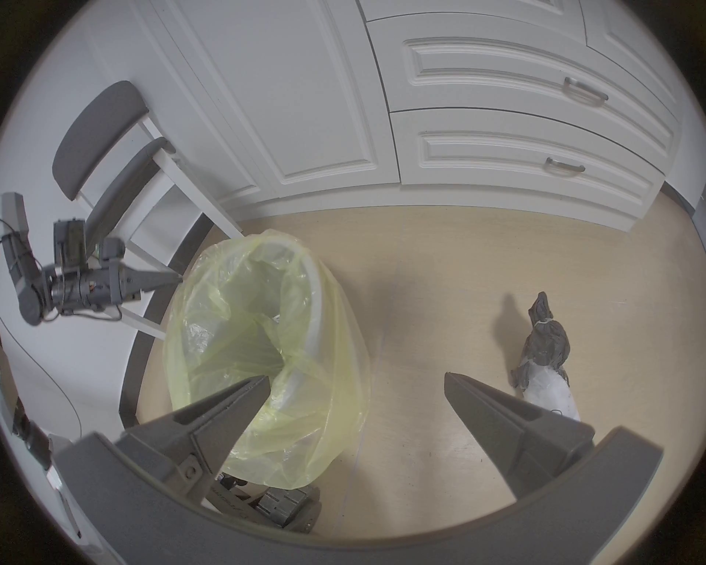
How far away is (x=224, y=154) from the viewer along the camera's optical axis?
1.460ft

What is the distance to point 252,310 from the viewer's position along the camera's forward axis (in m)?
0.259

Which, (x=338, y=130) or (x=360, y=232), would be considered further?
(x=360, y=232)

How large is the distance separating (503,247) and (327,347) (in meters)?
0.457

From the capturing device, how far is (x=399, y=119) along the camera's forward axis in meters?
0.304

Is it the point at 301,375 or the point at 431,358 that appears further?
the point at 431,358

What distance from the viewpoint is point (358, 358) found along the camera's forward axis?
19.2 cm

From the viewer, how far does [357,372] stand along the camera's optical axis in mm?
183

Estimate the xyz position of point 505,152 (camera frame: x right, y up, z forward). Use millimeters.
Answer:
(322, 276, 284)

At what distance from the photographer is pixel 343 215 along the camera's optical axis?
0.580 metres

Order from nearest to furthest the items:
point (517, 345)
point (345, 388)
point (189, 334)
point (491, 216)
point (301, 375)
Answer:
point (301, 375) < point (345, 388) < point (189, 334) < point (517, 345) < point (491, 216)

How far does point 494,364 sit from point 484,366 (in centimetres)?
2.0

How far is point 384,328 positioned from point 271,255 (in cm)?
25.7

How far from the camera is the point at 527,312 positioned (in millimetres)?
295

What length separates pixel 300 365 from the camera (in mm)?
135

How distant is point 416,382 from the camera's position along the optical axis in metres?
0.307

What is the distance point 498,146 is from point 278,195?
0.626 m

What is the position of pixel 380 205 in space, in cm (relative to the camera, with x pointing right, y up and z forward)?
(8.1, 23.4, 54.5)

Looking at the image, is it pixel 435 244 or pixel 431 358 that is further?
pixel 435 244

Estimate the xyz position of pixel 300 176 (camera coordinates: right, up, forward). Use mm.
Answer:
(-154, 311, 500)

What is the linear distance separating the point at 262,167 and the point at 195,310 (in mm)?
471

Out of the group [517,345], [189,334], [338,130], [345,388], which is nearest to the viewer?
[345,388]

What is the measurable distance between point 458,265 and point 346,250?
0.278 meters
